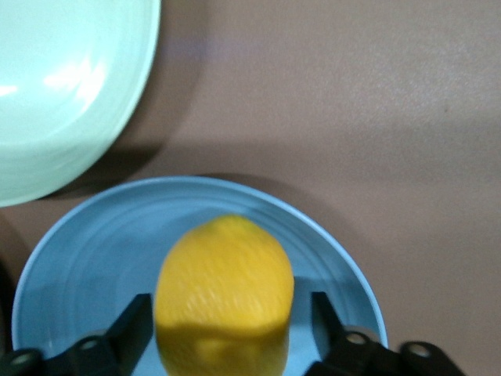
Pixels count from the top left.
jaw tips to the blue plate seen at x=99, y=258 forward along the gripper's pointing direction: 0.6 centimeters
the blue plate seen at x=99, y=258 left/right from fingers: Left: 7.4 centimeters
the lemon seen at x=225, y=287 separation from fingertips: 4.8 centimeters
